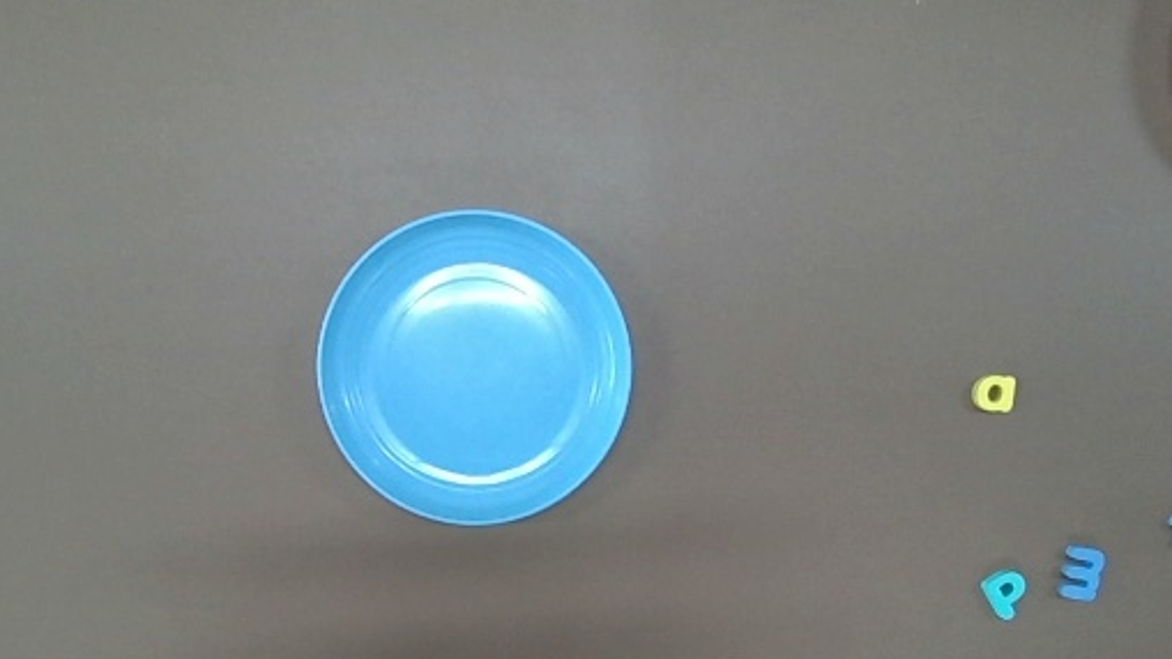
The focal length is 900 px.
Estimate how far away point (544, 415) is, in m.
0.58
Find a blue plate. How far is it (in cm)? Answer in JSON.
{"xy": [473, 349], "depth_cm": 57.5}
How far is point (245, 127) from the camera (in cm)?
55.7
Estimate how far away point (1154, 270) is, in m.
0.58
